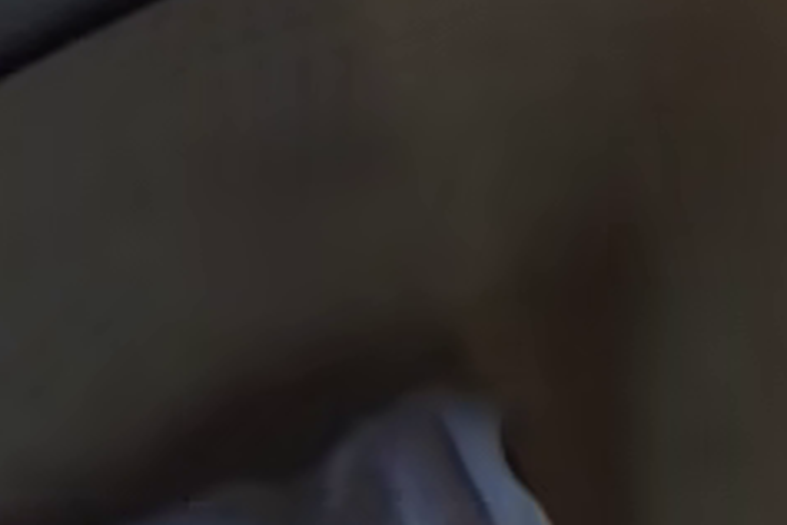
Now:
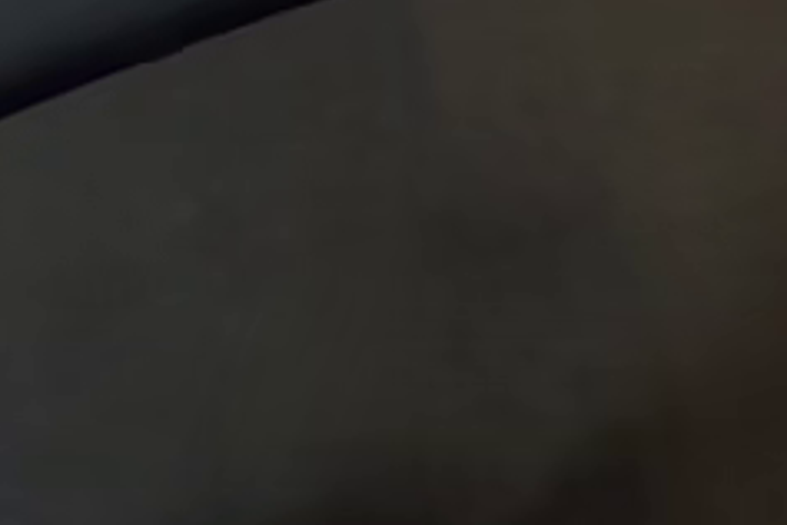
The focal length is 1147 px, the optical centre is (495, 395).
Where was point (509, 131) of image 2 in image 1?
[328, 72]
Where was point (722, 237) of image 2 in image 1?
[495, 135]
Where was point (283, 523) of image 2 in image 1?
[179, 393]
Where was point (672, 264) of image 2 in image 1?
[458, 160]
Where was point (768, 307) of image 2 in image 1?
[535, 185]
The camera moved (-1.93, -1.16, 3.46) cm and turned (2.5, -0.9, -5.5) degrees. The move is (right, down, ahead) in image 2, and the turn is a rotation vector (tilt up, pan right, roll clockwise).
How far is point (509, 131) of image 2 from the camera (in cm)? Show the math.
Same point in image 1: (328, 72)
Lens distortion: too large to triangulate
Depth by eye ≈ 13.0 cm
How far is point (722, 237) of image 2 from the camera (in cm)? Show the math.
Same point in image 1: (495, 135)
Lens distortion: small
Without the rotation = (495, 135) rotated by (-2.5, 0.9, 5.5) degrees = (535, 189)
Parallax in x = 535 - 722 = -187 px
Pixels from centre = 535 - 495 = 40 px
Depth = (focal length * move right - pixels from centre * move ahead) / parallax = (1147 * (-1.93) - 40 * 3.46) / (-187) = (-2213.71 - 138.4) / (-187) = -2352.11 / (-187) = 12.6 cm
